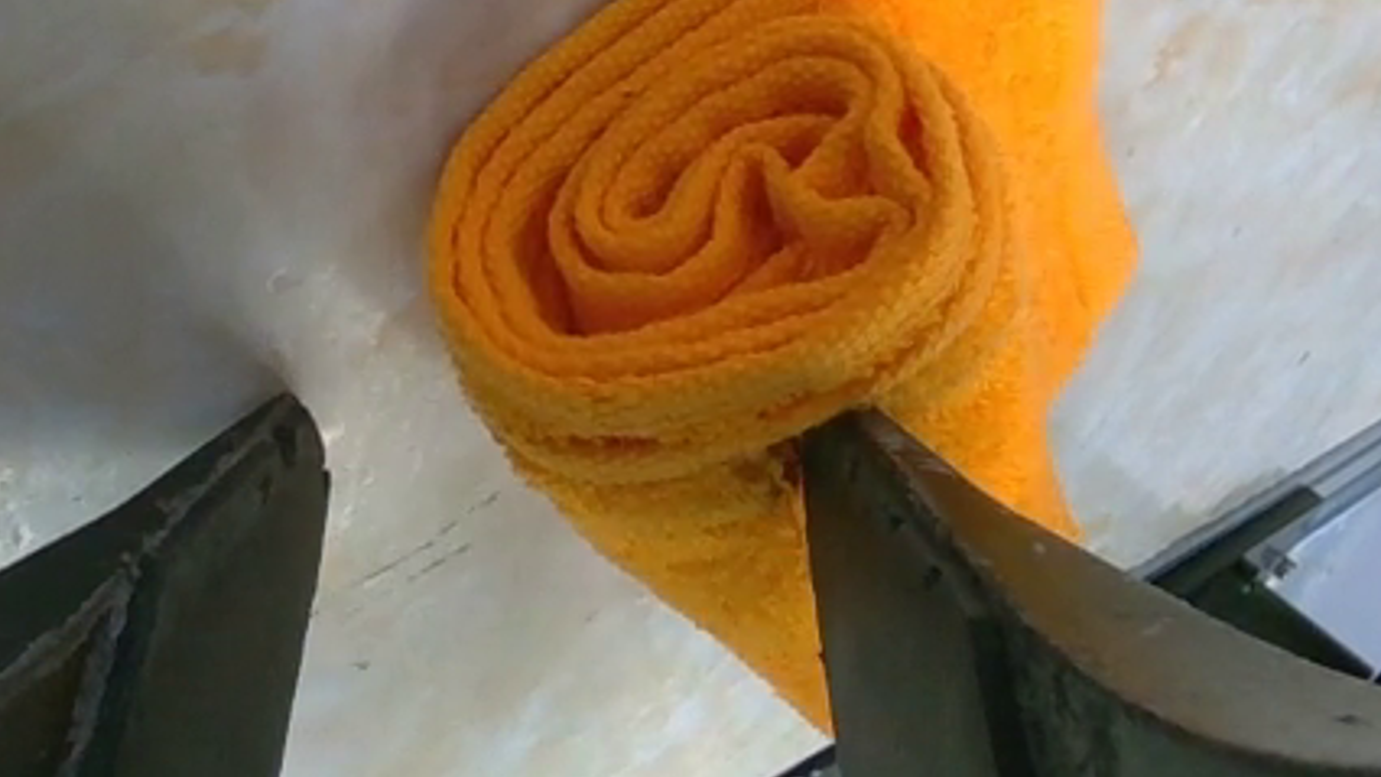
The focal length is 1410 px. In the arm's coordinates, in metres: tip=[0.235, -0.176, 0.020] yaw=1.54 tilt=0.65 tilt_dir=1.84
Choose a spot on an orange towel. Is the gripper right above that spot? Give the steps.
Orange towel: at (781, 225)
Where the gripper would land: (549, 425)
Error right in the image ≈ 0.019 m
Error up in the image ≈ 0.026 m
Image right, in the arm's axes = (cos(yaw), sin(yaw)) = (cos(1.54), sin(1.54)) = (0.031, 1.000)
Image up, in the arm's axes = (-sin(yaw), cos(yaw)) = (-1.000, 0.031)
Move = error right × image right + error up × image up = 0.019 × (0.031, 1.000) + 0.026 × (-1.000, 0.031) = (-0.025, 0.020) m
Goal = tip + move = (0.235, -0.176) + (-0.025, 0.020) = (0.210, -0.156) m
Distance to move = √((-0.025)² + 0.020²) = 0.032 m
Lined up (within 0.02 m)? 0.032 ≥ 0.02, so no
